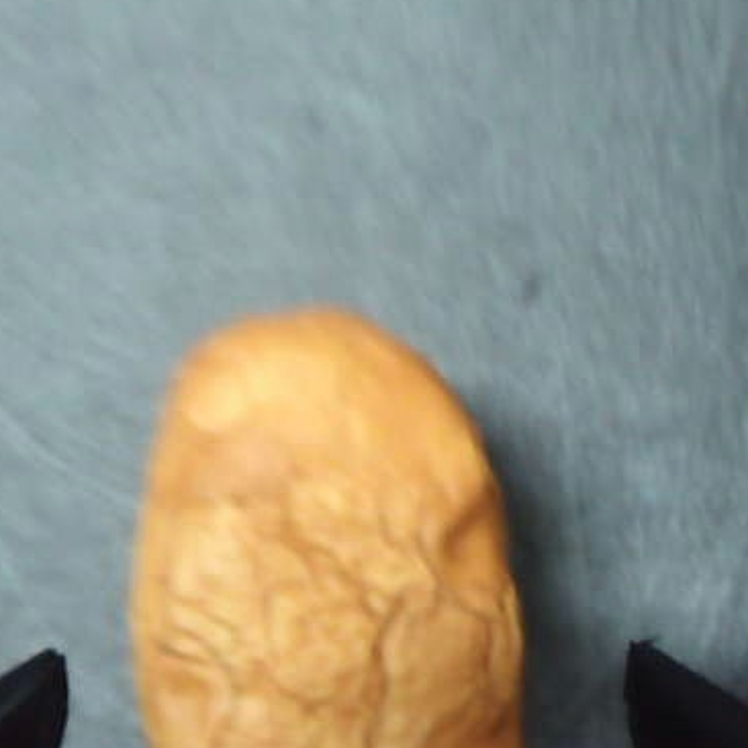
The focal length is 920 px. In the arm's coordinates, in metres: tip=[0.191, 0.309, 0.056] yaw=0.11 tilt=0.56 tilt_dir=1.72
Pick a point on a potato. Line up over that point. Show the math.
Potato: pixel (330, 644)
Where the gripper would land: (352, 677)
Error right in the picture ≈ -0.003 m
Error up in the picture ≈ 0.005 m
Picture right, in the arm's axes = (cos(yaw), sin(yaw)) = (cos(0.11), sin(0.11)) = (0.994, 0.110)
Picture up, in the arm's axes = (-sin(yaw), cos(yaw)) = (-0.110, 0.994)
Move = error right × picture right + error up × picture up = -0.003 × (0.994, 0.110) + 0.005 × (-0.110, 0.994) = (-0.004, 0.005) m
Goal = tip + move = (0.191, 0.309) + (-0.004, 0.005) = (0.187, 0.314) m
Distance to move = √((-0.004)² + 0.005²) = 0.006 m
Lined up before moving (within 0.02 m)? 0.006 < 0.02, so yes
